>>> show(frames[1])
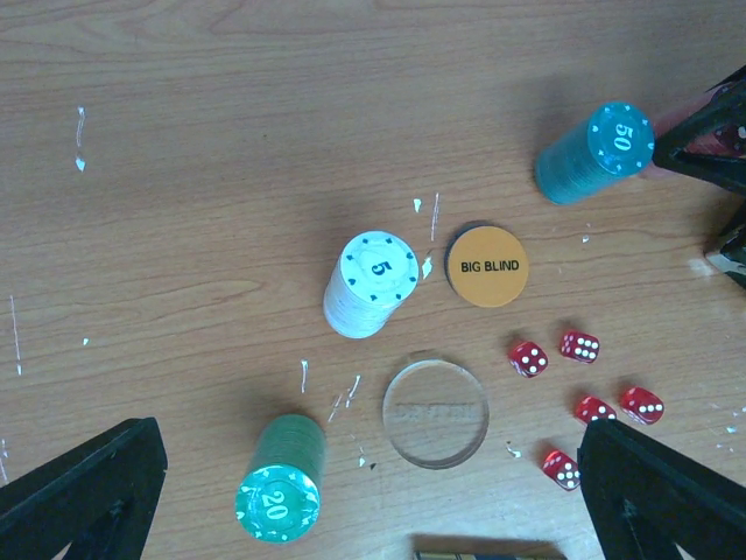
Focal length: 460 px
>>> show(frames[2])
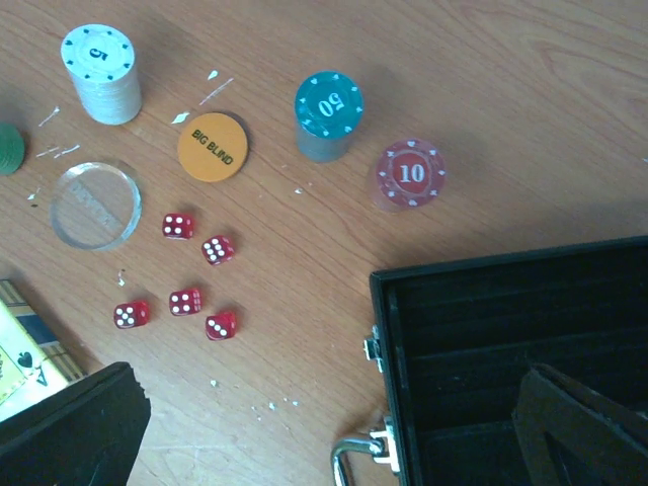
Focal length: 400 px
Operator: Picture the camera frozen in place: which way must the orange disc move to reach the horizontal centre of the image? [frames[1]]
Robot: left
